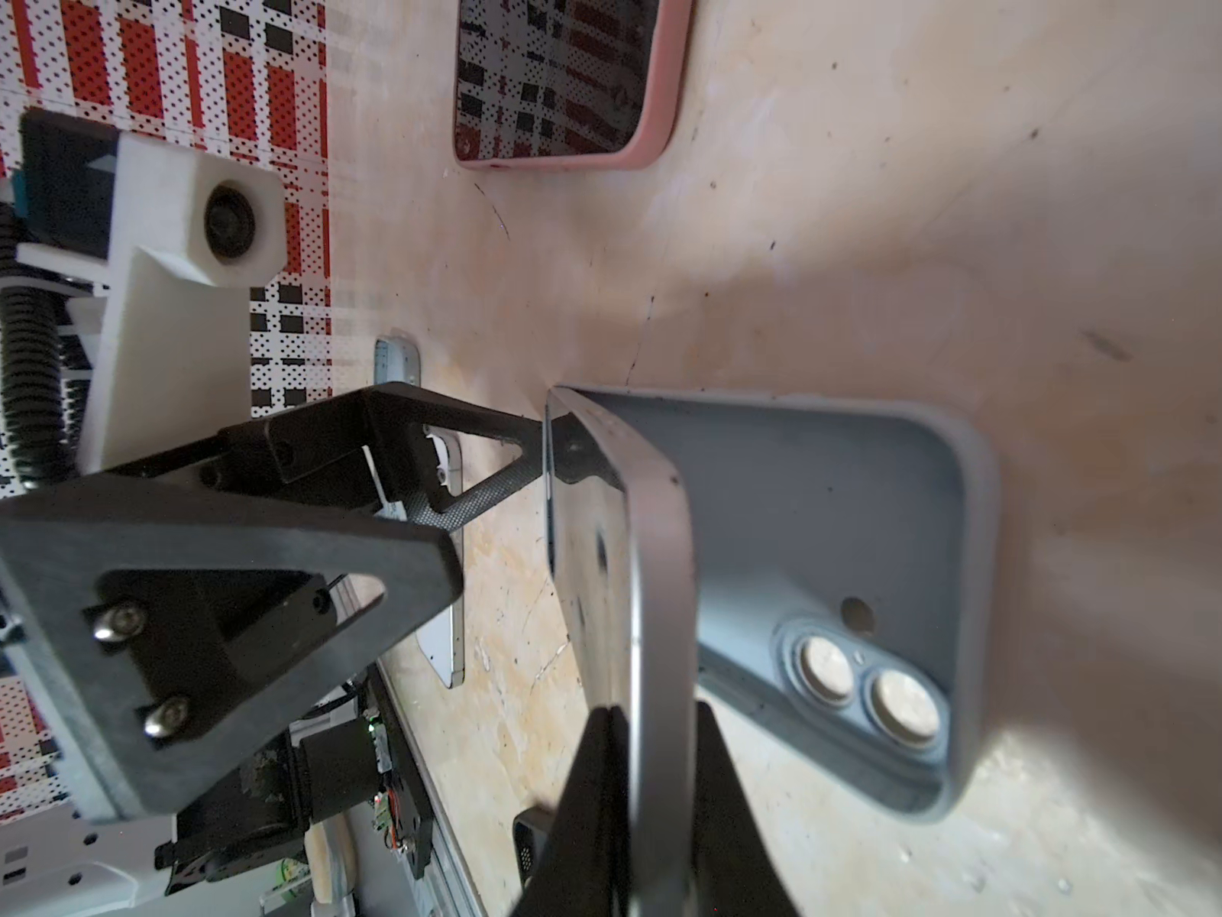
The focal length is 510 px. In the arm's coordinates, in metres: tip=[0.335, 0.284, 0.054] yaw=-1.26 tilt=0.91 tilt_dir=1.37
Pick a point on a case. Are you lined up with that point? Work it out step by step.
Case: pixel (835, 491)
Where the gripper would land if lowered straight down: (786, 653)
Gap right in the picture ~ 0.013 m
Gap up in the picture ~ 0.040 m
Picture right, in the arm's axes = (cos(yaw), sin(yaw)) = (cos(-1.26), sin(-1.26)) = (0.306, -0.952)
Picture up, in the arm's axes = (-sin(yaw), cos(yaw)) = (0.952, 0.306)
Move = gap right * picture right + gap up * picture up = 0.013 * (0.306, -0.952) + 0.040 * (0.952, 0.306) = (0.042, 0.000) m
Goal = tip + move = (0.335, 0.284) + (0.042, 0.000) = (0.377, 0.284) m
Distance to move = sqrt(0.042**2 + 0.000**2) = 0.042 m
Lined up (within 0.02 m)? 0.042 >= 0.02, so no
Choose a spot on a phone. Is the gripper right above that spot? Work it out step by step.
Phone: pixel (661, 556)
Where the gripper would land if lowered straight down: (786, 653)
Gap right in the picture ~ 0.023 m (measured parallel to the ground, though from here the point appears left of the landing spot)
Gap up in the picture ~ 0.040 m
Picture right, in the arm's axes = (cos(yaw), sin(yaw)) = (cos(-1.26), sin(-1.26)) = (0.306, -0.952)
Picture up, in the arm's axes = (-sin(yaw), cos(yaw)) = (0.952, 0.306)
Move = gap right * picture right + gap up * picture up = 0.023 * (0.306, -0.952) + 0.040 * (0.952, 0.306) = (0.045, -0.010) m
Goal = tip + move = (0.335, 0.284) + (0.045, -0.010) = (0.380, 0.274) m
Distance to move = sqrt(0.045**2 + (-0.010)**2) = 0.046 m
Lined up (within 0.02 m)? 0.046 >= 0.02, so no
